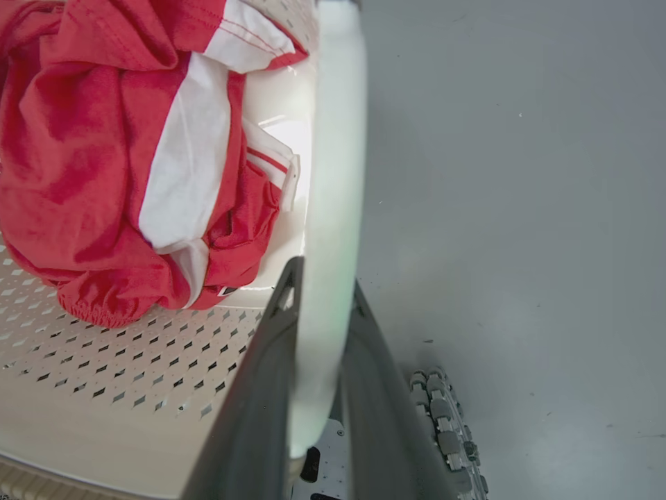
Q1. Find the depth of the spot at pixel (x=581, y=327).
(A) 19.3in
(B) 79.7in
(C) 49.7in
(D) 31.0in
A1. (A) 19.3in

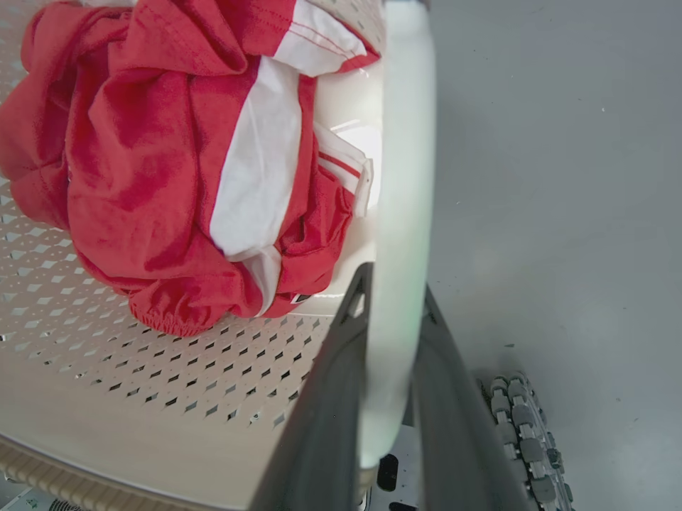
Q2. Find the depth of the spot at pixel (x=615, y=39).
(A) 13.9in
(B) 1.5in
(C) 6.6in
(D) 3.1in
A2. (A) 13.9in

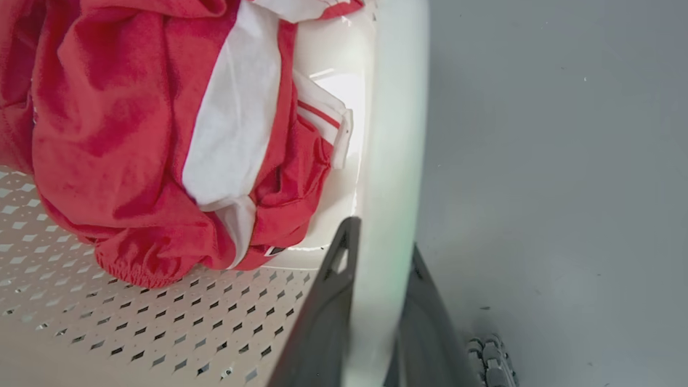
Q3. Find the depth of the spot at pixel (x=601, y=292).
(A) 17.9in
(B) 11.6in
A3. (A) 17.9in

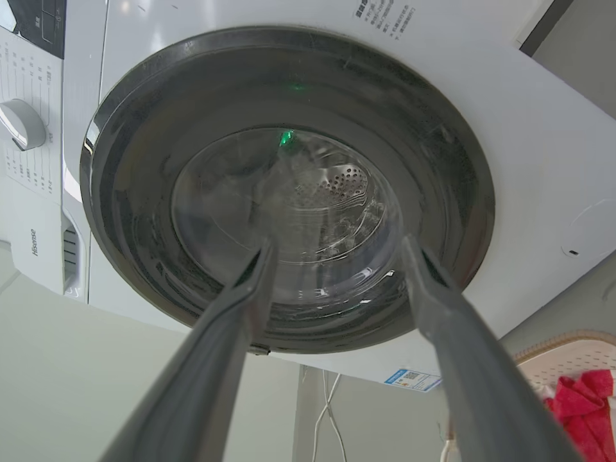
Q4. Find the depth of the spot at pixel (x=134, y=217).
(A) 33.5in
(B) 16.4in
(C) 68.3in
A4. (B) 16.4in

